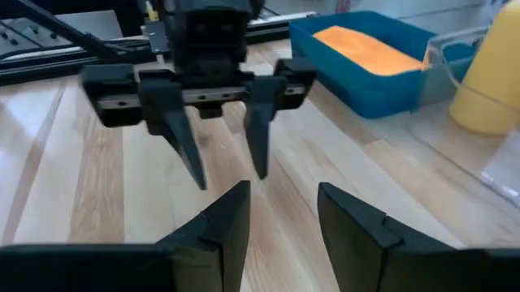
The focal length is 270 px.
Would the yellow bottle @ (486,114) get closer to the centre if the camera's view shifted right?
Yes
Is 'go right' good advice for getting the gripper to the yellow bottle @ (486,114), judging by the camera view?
Yes
